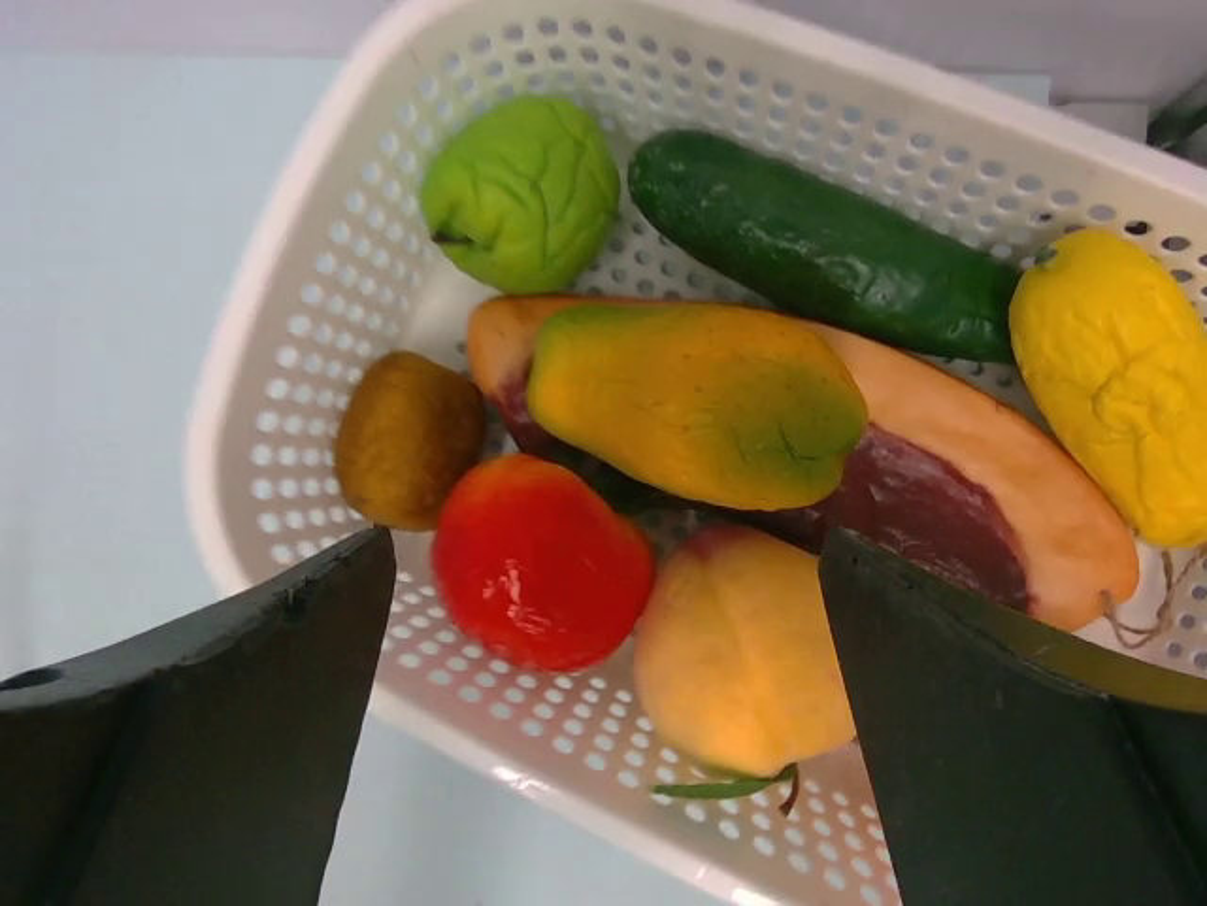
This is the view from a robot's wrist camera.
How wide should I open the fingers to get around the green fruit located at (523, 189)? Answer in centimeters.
About 7.2cm.
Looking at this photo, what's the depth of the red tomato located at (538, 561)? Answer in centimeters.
About 24.9cm.
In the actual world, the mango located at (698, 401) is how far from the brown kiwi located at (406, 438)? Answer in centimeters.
About 11.4cm.
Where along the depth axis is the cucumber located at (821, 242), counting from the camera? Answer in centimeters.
About 24.9cm.
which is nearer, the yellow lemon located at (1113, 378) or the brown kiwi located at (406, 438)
The yellow lemon.
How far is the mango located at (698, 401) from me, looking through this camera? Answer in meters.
About 0.236m.
